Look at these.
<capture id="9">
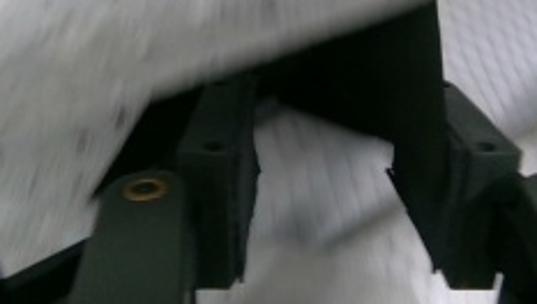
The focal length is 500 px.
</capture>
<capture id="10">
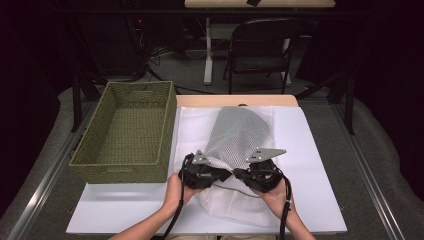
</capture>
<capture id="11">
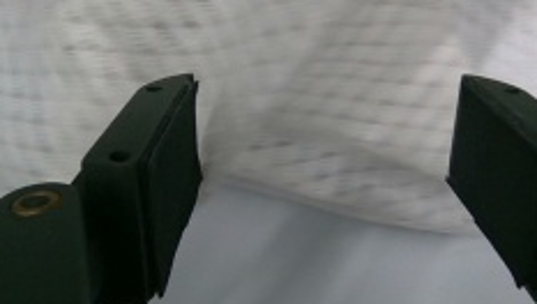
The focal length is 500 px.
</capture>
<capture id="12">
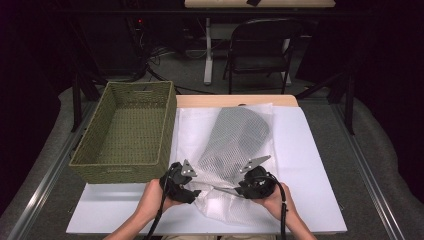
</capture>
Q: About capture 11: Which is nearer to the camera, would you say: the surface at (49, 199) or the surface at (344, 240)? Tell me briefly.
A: The surface at (49, 199).
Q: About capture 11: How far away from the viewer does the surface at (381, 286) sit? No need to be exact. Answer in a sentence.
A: Its depth is about 14 centimetres.
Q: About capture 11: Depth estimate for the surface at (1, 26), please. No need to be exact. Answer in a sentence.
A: Its depth is about 16 centimetres.
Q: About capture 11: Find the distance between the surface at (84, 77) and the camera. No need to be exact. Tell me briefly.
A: About 15 centimetres from the camera.
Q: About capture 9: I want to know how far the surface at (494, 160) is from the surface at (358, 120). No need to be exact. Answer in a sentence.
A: My estimate is 7 centimetres.
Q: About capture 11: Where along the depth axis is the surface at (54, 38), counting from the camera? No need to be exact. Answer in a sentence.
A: The surface at (54, 38) sits about 16 centimetres away.
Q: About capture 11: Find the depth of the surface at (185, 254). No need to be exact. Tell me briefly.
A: Roughly 15 centimetres from the viewpoint.
